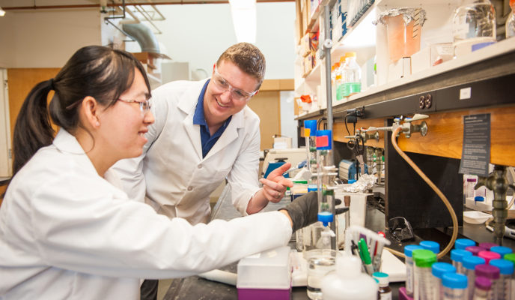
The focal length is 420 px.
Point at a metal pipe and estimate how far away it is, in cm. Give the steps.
Position in the image: (328, 106)
Endpoints: (326, 4), (333, 247)
Size in pixels = √((333 − 326)² + (247 − 4)²) = 243 px
True size ≈ 59.3 cm
Depth = focal length × true size ÷ size in pixels = 420 × 59.3 ÷ 243 = 102.5 cm
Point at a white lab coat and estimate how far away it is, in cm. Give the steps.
Position in the image: (185, 160)
Endpoints: (113, 167), (258, 148)
Size in pixels = √((258 − 113)² + (167 − 148)²) = 146 px
True size ≈ 51.6 cm
Depth = focal length × true size ÷ size in pixels = 420 × 51.6 ÷ 146 = 148.4 cm
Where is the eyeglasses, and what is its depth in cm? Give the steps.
Position in the image: (230, 88)
Endpoints: (212, 76), (249, 98)
Size in pixels = √((249 − 212)² + (98 − 76)²) = 43 px
True size ≈ 13.2 cm
Depth = focal length × true size ÷ size in pixels = 420 × 13.2 ÷ 43 = 128.9 cm
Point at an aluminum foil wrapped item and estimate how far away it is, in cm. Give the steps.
Position in the image: (405, 14)
Endpoints: (373, 22), (425, 13)
Size in pixels = √((425 − 373)² + (22 − 13)²) = 53 px
True size ≈ 14.3 cm
Depth = focal length × true size ÷ size in pixels = 420 × 14.3 ÷ 53 = 113.3 cm
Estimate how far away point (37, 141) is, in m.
0.91
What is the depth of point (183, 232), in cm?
80.6
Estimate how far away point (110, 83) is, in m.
0.87
